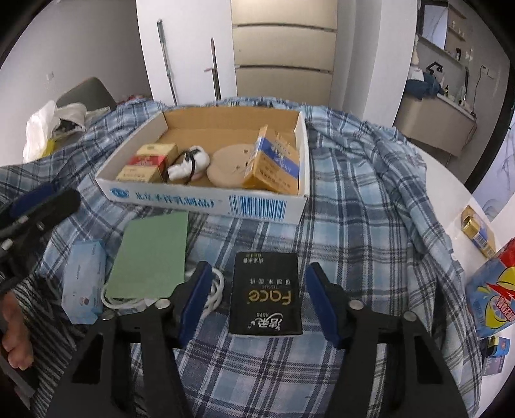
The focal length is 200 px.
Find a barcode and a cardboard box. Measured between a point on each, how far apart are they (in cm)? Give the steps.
Barcode: at (249, 206), depth ≈ 17.3 cm
Cardboard box: at (211, 128), depth ≈ 30.3 cm
Offset in the image plane ≈ 15.4 cm
Depth offset = 30.3 - 17.3 = 13.0 cm
Distance = sqrt(offset in the image plane^2 + depth offset^2) = sqrt(15.4^2 + 13.0^2) = 20.2 cm
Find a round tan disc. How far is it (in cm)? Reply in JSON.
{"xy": [226, 170], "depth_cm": 21.0}
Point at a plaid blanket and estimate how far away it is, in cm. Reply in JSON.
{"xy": [370, 227], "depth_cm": 17.6}
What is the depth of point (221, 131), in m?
0.295
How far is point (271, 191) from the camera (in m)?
0.171
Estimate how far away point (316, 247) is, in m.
0.171
